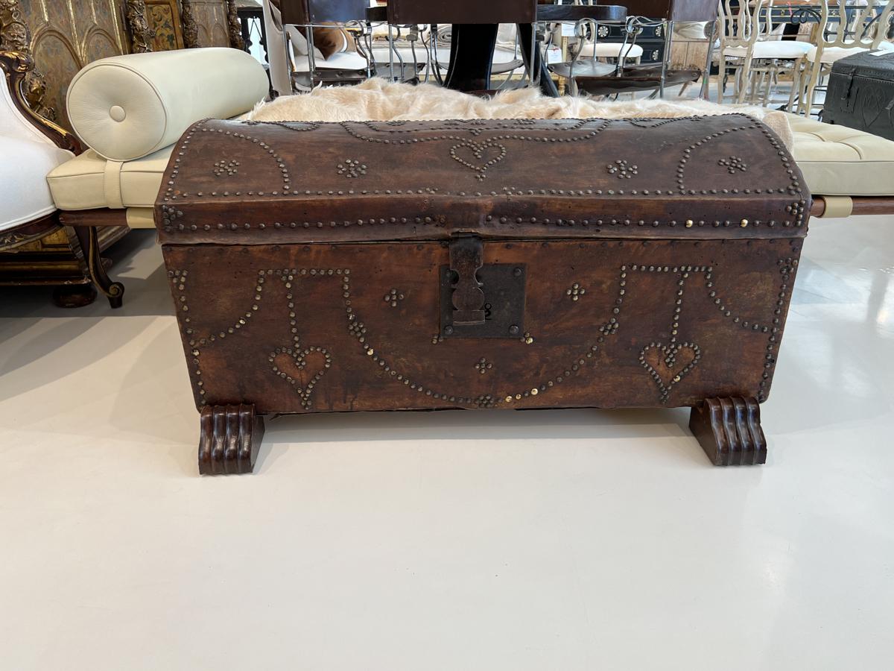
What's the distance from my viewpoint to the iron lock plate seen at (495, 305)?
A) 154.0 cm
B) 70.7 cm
A
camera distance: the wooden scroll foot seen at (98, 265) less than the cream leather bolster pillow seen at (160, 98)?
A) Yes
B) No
B
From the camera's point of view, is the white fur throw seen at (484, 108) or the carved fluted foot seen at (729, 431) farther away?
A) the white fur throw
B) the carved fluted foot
A
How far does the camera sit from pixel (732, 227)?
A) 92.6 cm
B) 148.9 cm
B
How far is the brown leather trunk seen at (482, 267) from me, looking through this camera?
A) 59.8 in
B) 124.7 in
A
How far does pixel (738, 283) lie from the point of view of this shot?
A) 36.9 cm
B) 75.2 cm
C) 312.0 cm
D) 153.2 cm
D
